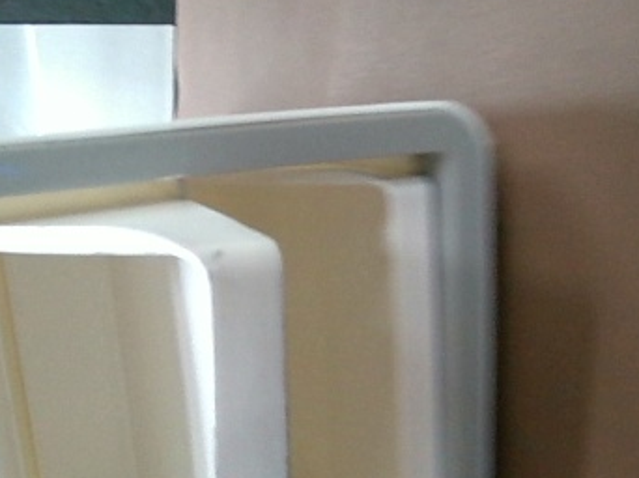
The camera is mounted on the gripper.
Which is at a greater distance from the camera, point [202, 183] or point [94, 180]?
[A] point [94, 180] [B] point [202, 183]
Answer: [B]
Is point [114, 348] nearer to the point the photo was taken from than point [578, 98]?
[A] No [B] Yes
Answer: [A]
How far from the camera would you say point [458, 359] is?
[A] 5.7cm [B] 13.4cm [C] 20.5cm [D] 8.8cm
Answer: [C]
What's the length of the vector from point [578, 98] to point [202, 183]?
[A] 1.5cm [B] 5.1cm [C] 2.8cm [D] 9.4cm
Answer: [D]
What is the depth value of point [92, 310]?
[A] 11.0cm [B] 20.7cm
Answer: [B]
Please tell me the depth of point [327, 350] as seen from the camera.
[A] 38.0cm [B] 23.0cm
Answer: [B]
